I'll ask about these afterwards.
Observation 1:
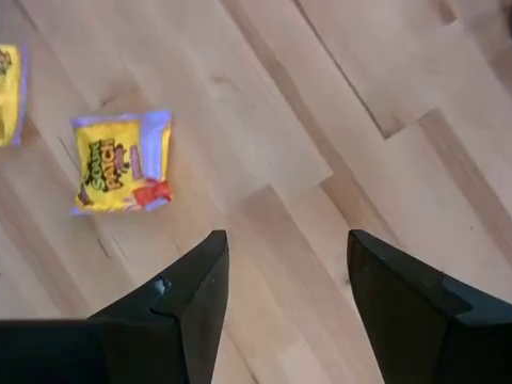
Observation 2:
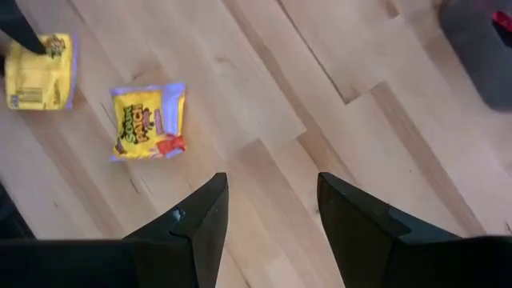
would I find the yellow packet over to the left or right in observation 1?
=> Left.
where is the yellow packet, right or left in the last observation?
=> Left.
